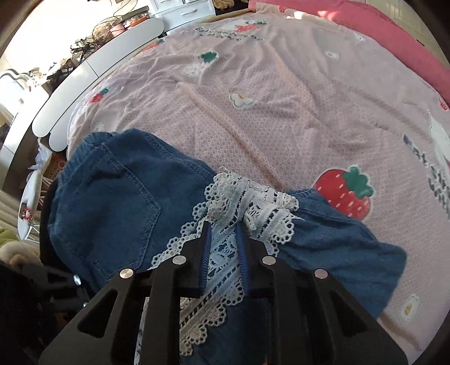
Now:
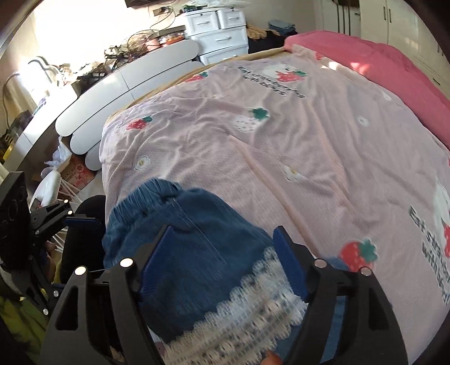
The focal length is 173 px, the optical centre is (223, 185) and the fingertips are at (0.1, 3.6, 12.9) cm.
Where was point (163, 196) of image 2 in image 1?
[97, 145]
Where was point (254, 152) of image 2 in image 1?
[199, 89]
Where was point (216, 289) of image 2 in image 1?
[149, 240]
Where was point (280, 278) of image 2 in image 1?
[226, 224]
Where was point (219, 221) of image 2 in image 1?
[150, 157]
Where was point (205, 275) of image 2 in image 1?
[136, 226]
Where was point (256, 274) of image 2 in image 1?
[198, 221]
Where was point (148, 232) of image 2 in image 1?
[80, 183]
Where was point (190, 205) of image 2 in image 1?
[120, 146]
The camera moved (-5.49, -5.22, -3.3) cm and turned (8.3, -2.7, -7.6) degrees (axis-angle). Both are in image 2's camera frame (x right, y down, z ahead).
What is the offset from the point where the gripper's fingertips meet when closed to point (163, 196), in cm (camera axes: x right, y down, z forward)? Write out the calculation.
Same point in image 1: (97, 145)
Lens distortion: too large to triangulate
Depth by eye: about 19.2 cm
Right of the camera: about -7.0 cm
Down from the camera: about 1.4 cm
From the fingertips = (right, down, depth) - fingertips = (-7.0, 1.4, 19.2) - (0.1, 3.6, 12.9) = (-7.1, -2.2, 6.3) cm
Between the fingers? no
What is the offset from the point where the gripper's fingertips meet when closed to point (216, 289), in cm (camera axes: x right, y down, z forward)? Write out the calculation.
Same point in image 1: (149, 240)
Lens distortion: too large to triangulate
Depth by eye: about 15.6 cm
Right of the camera: about -0.7 cm
Down from the camera: about 10.8 cm
From the fingertips = (right, down, depth) - fingertips = (-0.7, 10.8, 15.6) - (0.1, 3.6, 12.9) = (-0.8, 7.2, 2.7) cm
Between the fingers? no
